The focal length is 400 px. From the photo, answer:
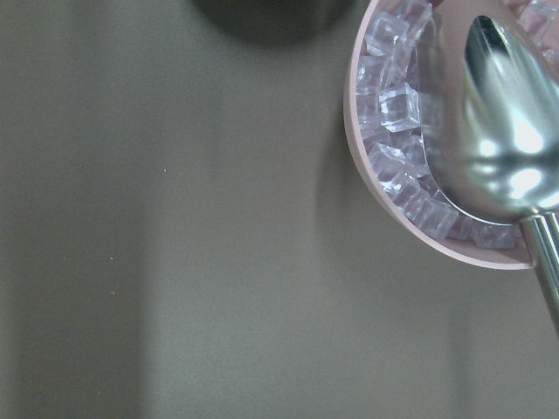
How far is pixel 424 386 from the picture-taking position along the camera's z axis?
1.094 feet

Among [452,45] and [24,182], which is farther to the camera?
[24,182]

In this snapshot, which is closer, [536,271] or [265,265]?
[536,271]

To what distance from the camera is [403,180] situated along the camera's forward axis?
256 mm

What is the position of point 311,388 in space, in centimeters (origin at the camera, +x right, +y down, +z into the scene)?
(2.4, 14.3, 32.0)

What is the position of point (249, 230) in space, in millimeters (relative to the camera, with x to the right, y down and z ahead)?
(-24, 17, 310)

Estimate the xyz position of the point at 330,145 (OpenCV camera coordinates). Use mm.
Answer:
(39, -49, 316)

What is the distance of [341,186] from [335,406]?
0.579ft

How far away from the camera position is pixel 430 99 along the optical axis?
25.6 cm

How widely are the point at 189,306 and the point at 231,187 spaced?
9.6cm

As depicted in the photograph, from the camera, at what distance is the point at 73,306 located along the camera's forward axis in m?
0.295

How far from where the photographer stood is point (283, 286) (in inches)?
12.39

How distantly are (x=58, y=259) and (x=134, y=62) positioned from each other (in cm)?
15.4

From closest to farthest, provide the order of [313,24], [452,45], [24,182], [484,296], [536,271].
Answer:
[536,271] → [452,45] → [24,182] → [313,24] → [484,296]

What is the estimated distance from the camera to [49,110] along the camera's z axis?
11.34 inches

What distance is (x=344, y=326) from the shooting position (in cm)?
32.2

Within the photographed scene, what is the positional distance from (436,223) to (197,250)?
170mm

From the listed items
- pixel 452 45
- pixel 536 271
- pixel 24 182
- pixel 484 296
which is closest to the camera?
pixel 536 271

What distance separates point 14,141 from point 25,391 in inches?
7.12

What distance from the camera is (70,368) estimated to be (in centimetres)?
29.6

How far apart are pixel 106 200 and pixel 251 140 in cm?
11.6

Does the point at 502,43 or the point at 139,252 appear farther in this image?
the point at 139,252

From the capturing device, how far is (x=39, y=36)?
11.25 inches
